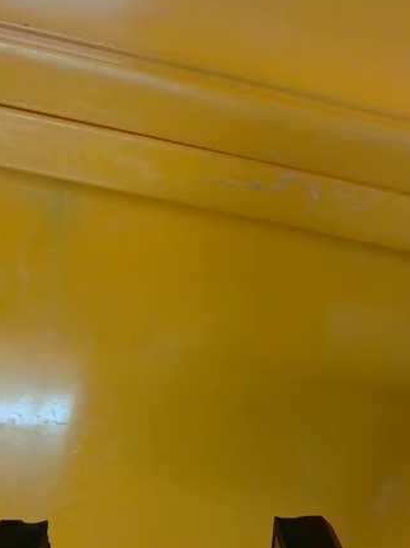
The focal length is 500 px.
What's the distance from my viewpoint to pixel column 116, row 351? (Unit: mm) 221 mm.
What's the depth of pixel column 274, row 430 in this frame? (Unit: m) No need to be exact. I'd estimate 0.24 m.
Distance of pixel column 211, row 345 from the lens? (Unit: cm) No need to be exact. Around 22 cm.
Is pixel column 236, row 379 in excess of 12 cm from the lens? Yes
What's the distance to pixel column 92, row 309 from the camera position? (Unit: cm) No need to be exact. 21 cm or so.
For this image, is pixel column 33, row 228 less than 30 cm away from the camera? Yes
